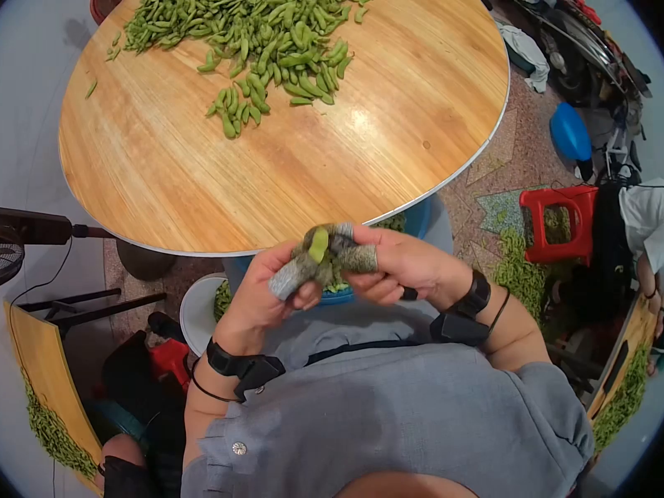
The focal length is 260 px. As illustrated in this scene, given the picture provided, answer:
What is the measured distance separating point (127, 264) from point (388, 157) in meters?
1.384

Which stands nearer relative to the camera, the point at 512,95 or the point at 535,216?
the point at 535,216

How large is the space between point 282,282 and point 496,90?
1.579 feet

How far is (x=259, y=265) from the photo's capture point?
0.800 ft

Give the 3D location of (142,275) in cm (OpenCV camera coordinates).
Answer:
(-97.5, 14.7, 104.8)

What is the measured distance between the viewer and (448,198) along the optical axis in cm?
109.5

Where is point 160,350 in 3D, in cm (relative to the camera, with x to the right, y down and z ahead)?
(-80.9, 49.8, 94.6)

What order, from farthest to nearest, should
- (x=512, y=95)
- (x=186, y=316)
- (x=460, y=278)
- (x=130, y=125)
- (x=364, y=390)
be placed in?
(x=512, y=95) > (x=186, y=316) > (x=130, y=125) > (x=460, y=278) > (x=364, y=390)

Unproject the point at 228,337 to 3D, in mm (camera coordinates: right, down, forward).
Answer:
(-114, 100, 256)

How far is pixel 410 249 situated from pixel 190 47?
1.649 ft

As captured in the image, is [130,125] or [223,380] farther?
[130,125]

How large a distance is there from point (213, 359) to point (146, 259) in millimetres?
1086

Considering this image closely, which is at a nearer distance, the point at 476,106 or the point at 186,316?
the point at 476,106

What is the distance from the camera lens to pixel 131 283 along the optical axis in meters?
1.051

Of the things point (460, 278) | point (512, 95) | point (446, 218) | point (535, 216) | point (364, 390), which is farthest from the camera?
point (512, 95)

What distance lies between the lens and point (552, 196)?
0.962m

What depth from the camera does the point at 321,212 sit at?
315mm

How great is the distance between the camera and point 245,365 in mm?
271

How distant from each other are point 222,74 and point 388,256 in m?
0.369

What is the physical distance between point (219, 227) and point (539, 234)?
1373 millimetres

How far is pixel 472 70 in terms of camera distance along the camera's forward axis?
0.322 m

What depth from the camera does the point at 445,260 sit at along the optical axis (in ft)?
0.778

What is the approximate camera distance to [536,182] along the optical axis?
3.642 feet
